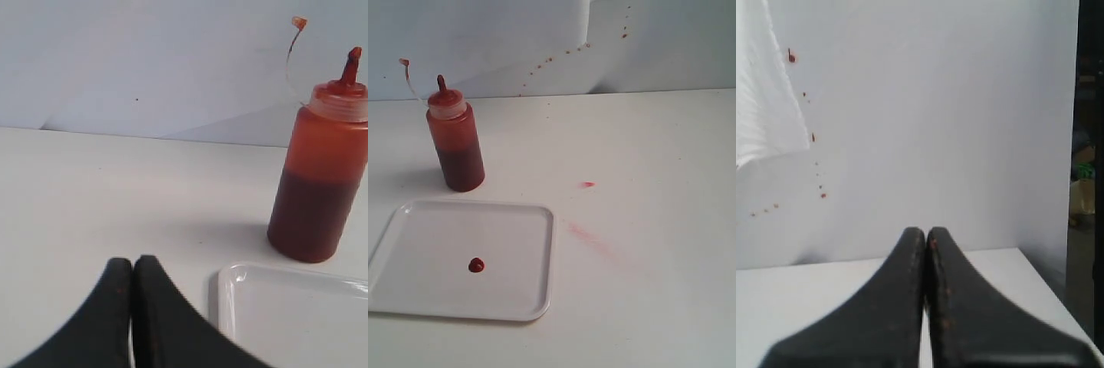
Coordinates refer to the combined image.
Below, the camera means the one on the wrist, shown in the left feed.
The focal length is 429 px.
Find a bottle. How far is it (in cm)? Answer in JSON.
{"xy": [321, 171], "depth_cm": 39.3}
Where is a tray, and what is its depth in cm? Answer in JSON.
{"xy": [237, 283], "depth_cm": 40.7}
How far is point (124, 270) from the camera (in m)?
0.115
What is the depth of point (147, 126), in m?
0.689
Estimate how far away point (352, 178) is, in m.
0.396
